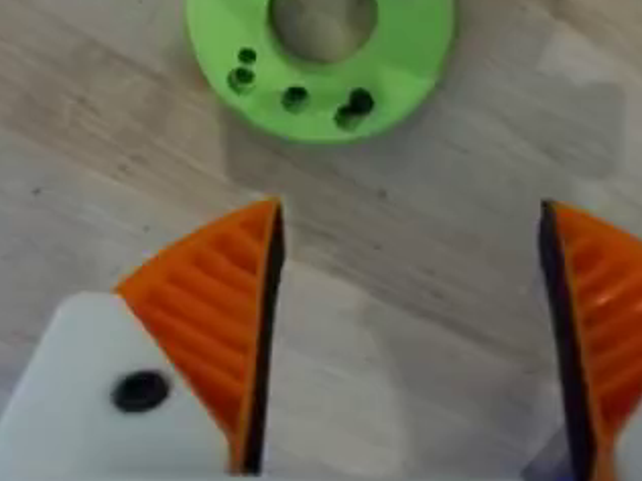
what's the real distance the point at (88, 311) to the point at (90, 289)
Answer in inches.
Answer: 5.8
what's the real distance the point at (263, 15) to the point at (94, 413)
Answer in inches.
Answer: 5.7
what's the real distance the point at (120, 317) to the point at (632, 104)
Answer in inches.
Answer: 8.2
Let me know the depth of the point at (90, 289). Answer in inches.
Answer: 12.4
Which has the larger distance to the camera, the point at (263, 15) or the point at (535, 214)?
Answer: point at (535, 214)
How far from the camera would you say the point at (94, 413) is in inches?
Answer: 5.9
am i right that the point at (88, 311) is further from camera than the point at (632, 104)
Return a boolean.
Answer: False
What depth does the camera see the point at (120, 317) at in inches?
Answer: 6.8
